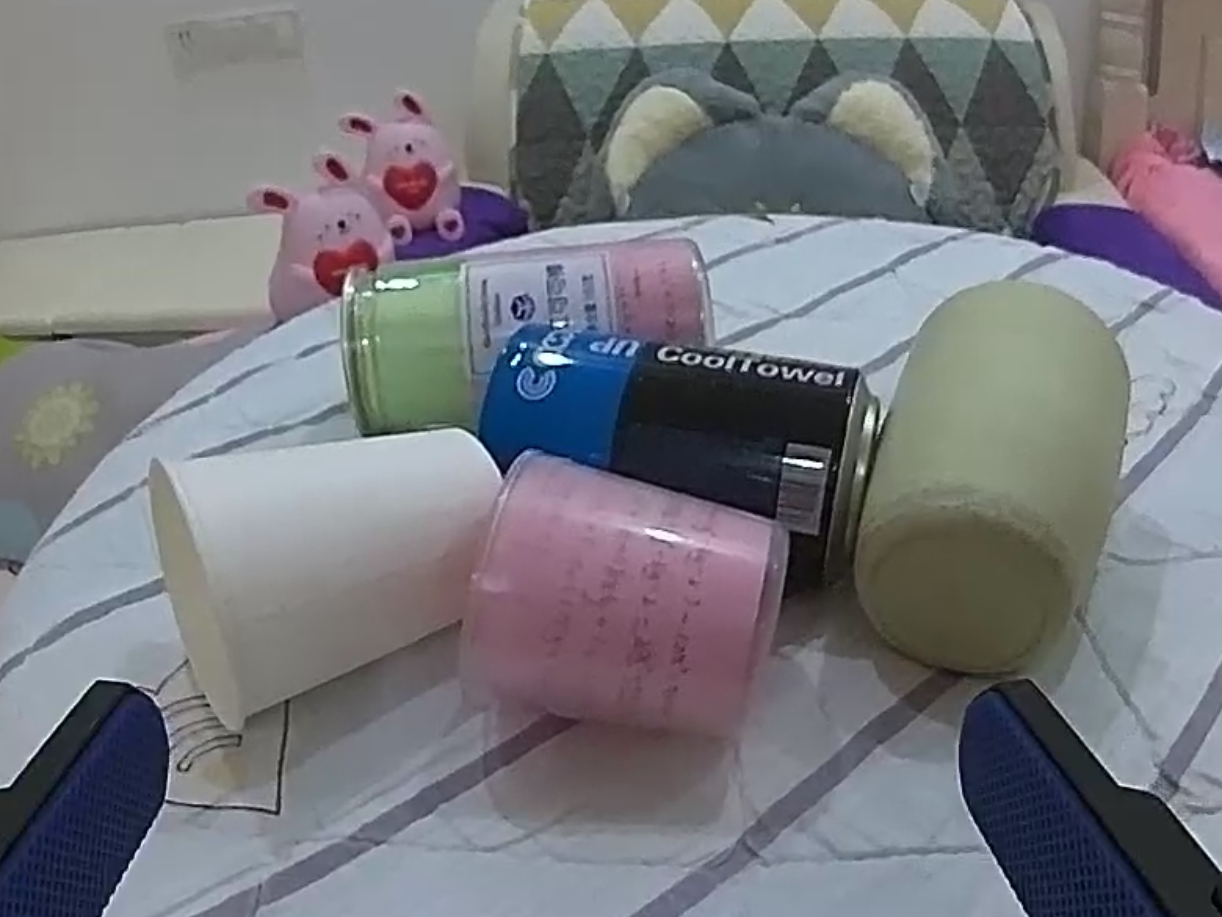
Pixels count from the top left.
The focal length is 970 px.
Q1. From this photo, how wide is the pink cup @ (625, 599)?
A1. 0.07 m.

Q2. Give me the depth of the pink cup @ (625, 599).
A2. 0.21 m.

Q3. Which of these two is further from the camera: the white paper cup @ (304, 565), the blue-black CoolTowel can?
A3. The blue-black CoolTowel can.

